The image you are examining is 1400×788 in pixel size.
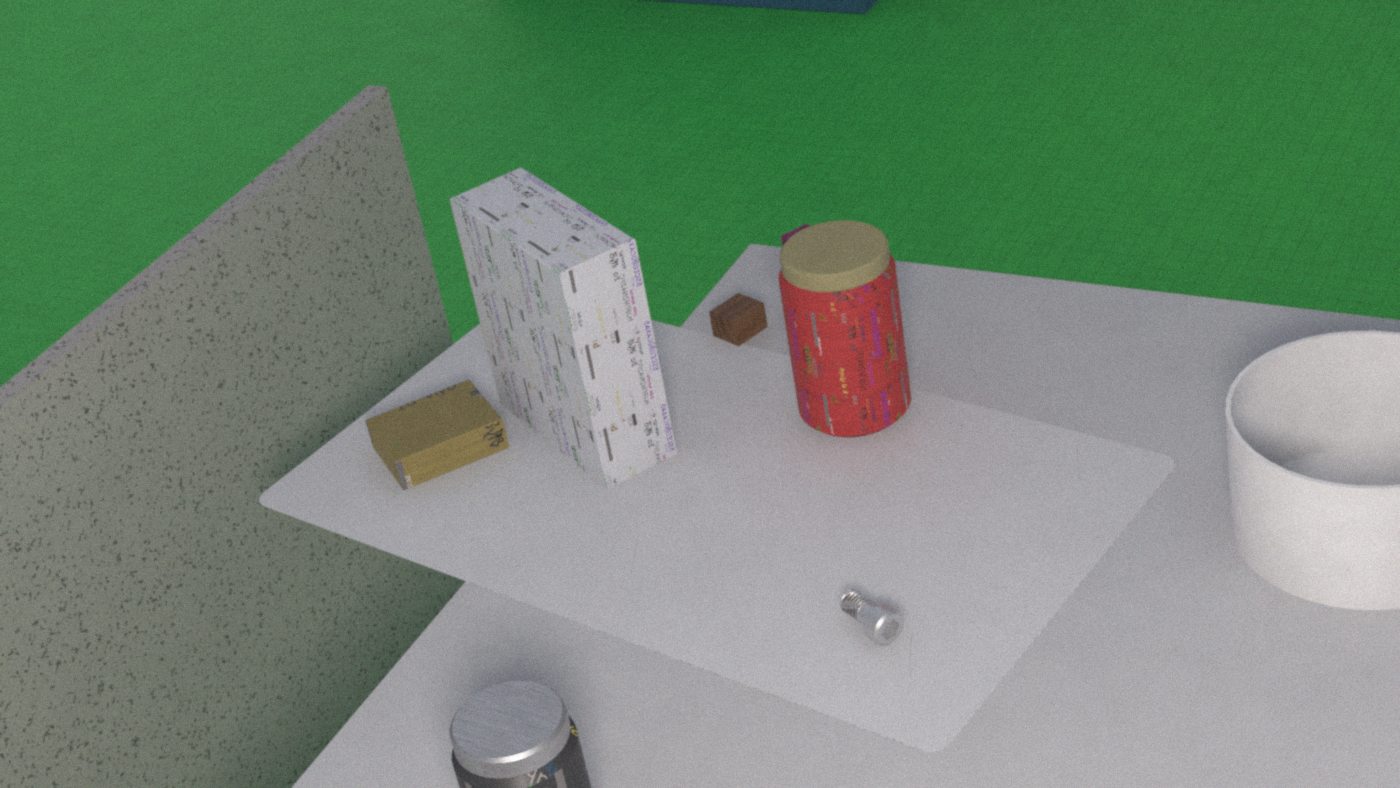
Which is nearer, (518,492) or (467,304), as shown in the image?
(518,492)

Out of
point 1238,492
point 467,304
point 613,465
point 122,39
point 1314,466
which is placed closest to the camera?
point 1238,492

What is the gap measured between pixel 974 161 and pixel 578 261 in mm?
2249

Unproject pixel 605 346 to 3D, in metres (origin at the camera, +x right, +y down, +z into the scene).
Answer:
(-0.065, -0.033, 1.486)

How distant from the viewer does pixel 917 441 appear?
1.531 m

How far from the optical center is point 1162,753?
124.1cm

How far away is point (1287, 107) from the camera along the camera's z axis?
3599 millimetres

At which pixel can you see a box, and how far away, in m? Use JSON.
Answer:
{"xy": [566, 325], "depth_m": 1.468}

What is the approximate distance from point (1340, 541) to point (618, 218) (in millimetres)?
2433

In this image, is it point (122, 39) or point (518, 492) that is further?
point (122, 39)

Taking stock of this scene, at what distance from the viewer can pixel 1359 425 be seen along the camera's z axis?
4.694 ft

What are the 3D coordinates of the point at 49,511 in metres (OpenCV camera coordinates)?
(-0.486, 0.088, 1.603)

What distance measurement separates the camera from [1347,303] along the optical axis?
309.1 cm

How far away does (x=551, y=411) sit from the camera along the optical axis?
5.136 ft

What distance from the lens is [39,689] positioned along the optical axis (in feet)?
5.315

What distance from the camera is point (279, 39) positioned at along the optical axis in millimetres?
4509

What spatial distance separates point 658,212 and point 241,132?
3.247ft

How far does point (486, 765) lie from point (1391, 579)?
0.561 m
